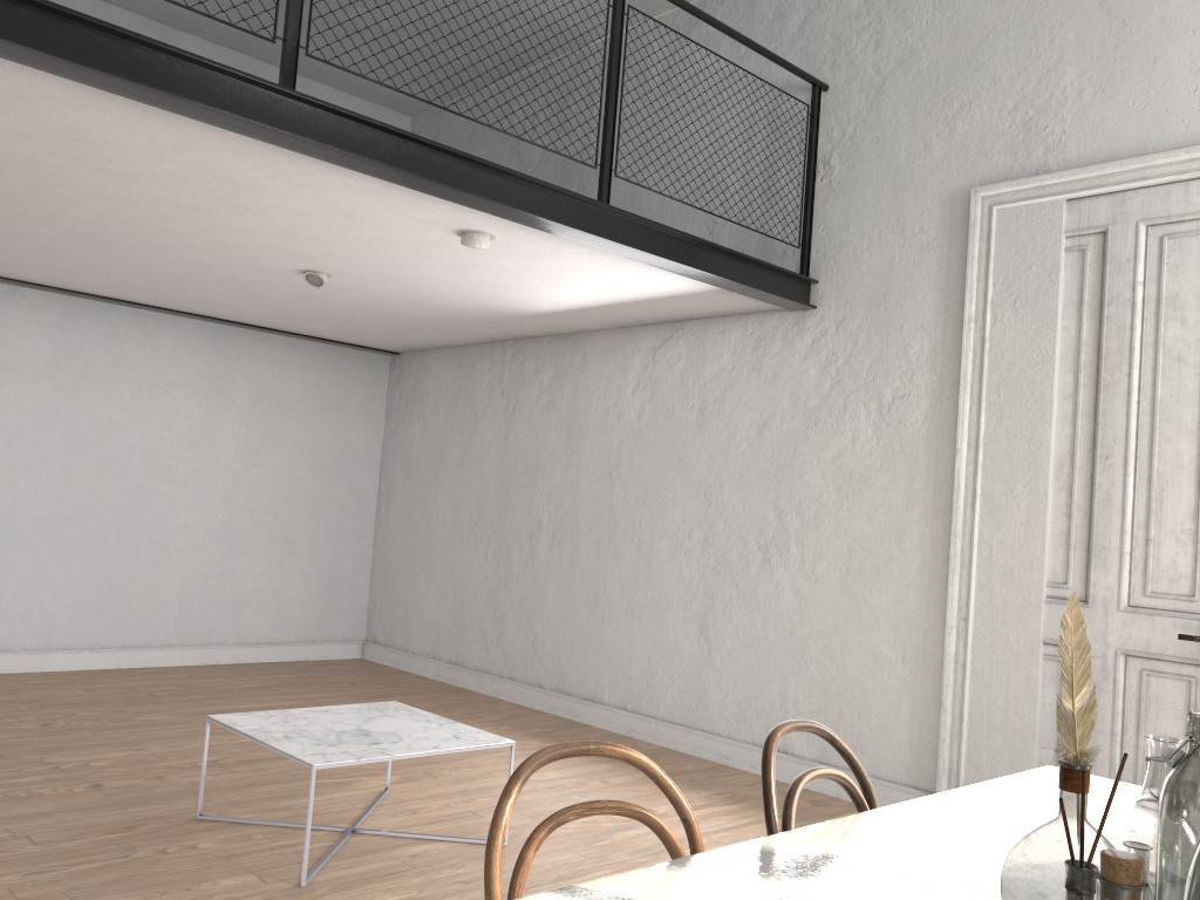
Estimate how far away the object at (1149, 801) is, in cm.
161.8
